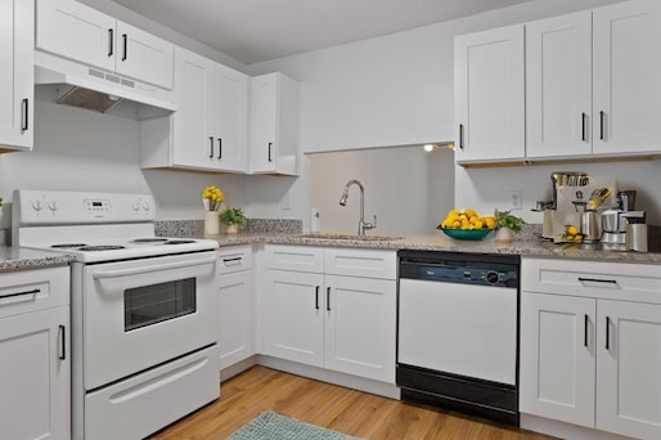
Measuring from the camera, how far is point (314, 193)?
3669 mm

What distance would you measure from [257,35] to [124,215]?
5.53 ft

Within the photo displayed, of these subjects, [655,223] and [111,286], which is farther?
[655,223]

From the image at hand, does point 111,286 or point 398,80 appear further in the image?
point 398,80

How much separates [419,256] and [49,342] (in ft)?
6.15

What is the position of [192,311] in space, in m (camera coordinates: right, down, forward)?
(-0.78, 0.52, 2.36)

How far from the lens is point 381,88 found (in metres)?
3.28

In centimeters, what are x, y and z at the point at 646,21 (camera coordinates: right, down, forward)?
(160, -101, 220)

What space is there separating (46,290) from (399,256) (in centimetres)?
179

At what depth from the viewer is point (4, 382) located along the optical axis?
63.0 inches

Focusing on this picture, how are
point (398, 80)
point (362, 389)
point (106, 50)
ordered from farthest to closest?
point (398, 80)
point (362, 389)
point (106, 50)

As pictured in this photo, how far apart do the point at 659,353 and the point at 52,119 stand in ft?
10.8

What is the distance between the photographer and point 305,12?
2.86m

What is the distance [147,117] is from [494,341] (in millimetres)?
2562

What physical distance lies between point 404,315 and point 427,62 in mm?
1828

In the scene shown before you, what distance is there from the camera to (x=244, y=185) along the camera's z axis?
12.8 feet

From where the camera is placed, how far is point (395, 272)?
2563 mm

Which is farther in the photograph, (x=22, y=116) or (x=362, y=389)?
(x=362, y=389)

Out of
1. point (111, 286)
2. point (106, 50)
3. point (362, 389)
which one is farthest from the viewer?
point (362, 389)

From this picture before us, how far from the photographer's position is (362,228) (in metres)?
3.22

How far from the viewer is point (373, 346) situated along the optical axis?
2634 mm

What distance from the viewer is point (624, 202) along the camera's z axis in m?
2.36

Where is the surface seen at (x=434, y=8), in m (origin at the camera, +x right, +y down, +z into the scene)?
(0.69, -1.41, 2.84)
